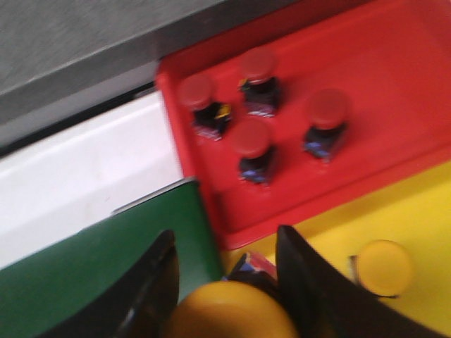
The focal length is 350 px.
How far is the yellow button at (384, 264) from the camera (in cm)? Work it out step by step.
Real size ≈ 3.7 cm
Opposite edges: (384, 240), (384, 296)
Size in the image = 296 - 240 = 56 px
Depth = focal length · real size / size in the image = 350 · 3.7 / 56 = 23.1 cm
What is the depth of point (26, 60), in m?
0.380
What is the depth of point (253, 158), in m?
0.314
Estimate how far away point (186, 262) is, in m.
0.279
